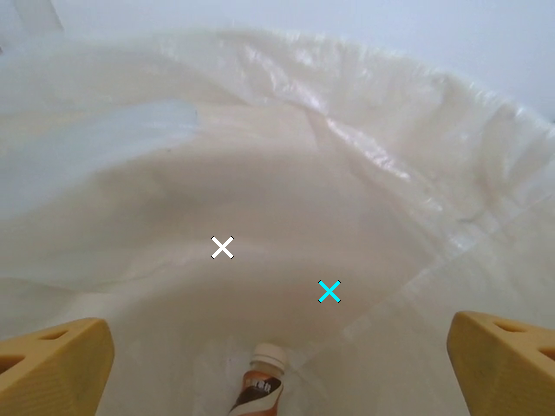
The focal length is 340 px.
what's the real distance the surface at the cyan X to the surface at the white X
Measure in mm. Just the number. 85
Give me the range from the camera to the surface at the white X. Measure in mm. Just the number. 236
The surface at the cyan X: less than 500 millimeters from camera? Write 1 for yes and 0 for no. 1
